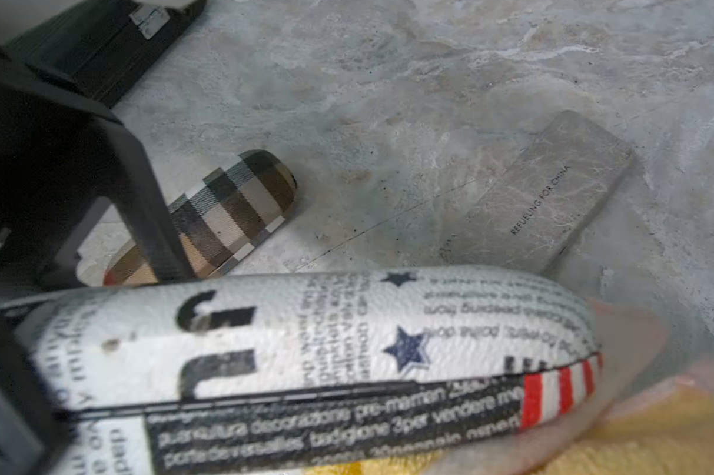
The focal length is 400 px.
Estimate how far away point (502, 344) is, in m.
0.079
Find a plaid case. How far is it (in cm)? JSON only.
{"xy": [222, 208], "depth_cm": 30.1}
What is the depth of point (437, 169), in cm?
34.8
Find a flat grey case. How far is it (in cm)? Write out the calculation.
Position in the image: (546, 195)
Endpoints: (504, 173), (576, 242)
Apparent size = √((576 − 504)² + (242 − 173)²) = 100 px
True size ≈ 7.1 cm
Distance from the camera = focal length × true size / apparent size = 400 × 7.1 / 100 = 28.4 cm
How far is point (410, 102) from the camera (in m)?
0.376
